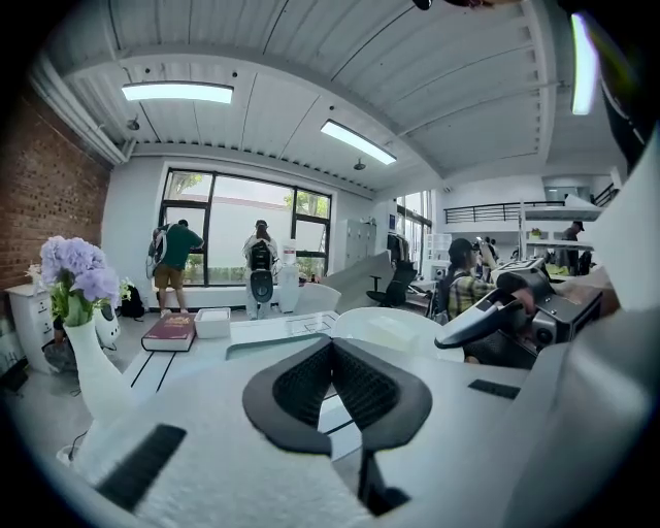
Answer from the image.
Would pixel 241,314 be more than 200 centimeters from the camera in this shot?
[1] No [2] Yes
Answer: 2
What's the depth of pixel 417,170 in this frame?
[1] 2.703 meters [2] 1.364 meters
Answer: 1
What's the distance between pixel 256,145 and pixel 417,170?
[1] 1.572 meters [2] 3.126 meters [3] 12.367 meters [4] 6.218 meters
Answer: 2
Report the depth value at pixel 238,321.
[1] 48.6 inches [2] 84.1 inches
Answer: 2
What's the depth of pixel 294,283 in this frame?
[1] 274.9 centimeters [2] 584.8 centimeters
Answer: 1
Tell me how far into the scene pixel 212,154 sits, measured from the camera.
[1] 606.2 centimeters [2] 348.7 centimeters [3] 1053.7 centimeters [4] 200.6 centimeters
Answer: 4
